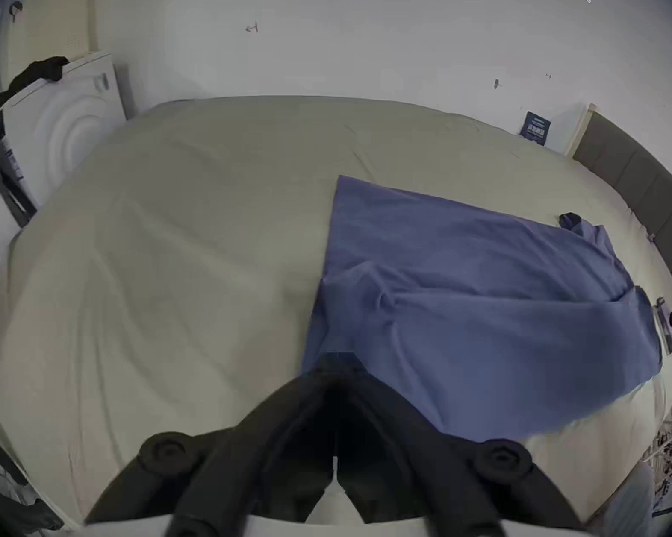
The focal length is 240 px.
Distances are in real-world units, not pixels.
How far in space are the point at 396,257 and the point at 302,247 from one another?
10.0 cm

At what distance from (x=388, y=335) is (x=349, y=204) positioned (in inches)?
6.90

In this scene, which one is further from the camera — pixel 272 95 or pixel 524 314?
pixel 272 95

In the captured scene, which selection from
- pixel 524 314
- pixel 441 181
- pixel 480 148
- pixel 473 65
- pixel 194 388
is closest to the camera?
pixel 194 388

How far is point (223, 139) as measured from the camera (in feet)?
1.372

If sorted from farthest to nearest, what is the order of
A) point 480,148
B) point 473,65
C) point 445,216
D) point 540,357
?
point 473,65 → point 480,148 → point 445,216 → point 540,357

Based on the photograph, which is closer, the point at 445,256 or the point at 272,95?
the point at 445,256

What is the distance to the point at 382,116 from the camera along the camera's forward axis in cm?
57.3

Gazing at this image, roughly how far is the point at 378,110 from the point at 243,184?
0.526m

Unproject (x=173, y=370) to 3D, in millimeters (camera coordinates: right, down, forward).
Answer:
(-139, 89, 167)

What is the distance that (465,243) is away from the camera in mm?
268

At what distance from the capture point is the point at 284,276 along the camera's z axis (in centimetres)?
23.1

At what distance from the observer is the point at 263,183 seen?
0.321 meters

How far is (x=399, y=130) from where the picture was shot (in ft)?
1.667

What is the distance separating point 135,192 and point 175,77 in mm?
803

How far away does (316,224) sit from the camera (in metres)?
0.277

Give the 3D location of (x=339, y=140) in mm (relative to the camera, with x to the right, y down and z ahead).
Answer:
(6, -250, 432)

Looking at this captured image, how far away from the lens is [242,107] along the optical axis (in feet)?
1.906

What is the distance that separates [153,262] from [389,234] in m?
0.274

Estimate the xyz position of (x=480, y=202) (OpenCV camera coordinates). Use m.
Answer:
(0.239, -0.107, 0.345)

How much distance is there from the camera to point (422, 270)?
0.781ft

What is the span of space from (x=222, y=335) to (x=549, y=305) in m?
0.357

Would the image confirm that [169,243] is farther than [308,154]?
No
